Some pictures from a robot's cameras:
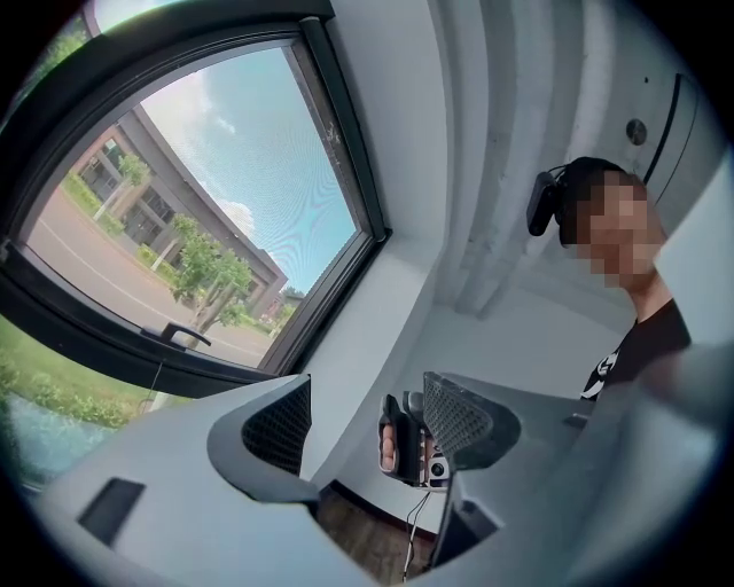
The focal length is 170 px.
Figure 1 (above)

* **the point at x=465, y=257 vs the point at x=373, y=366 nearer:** the point at x=373, y=366
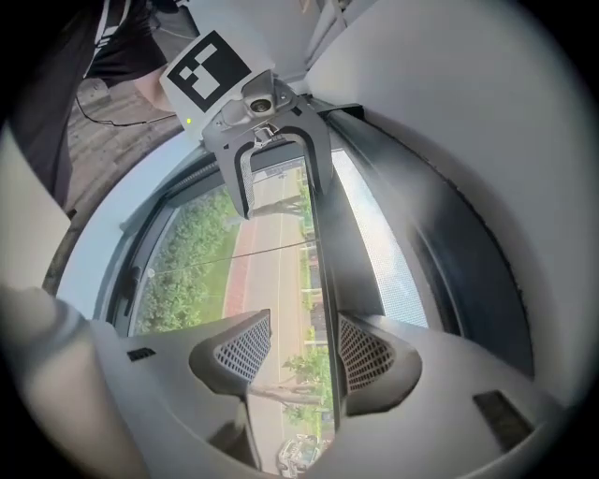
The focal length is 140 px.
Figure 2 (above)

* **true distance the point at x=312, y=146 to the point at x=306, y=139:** 0.9 centimetres
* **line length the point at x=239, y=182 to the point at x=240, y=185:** 0.3 centimetres
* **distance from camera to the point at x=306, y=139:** 12.5 centimetres
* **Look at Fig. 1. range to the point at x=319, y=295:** 63.1 centimetres
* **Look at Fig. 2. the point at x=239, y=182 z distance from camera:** 14.2 centimetres
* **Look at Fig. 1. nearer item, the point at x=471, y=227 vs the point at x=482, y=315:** the point at x=471, y=227
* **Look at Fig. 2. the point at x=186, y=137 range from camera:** 128.1 centimetres
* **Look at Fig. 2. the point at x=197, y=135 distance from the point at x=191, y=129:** 12.8 centimetres
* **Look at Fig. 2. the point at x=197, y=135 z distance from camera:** 144.8 centimetres
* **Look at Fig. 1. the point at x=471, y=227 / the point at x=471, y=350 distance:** 101.2 centimetres
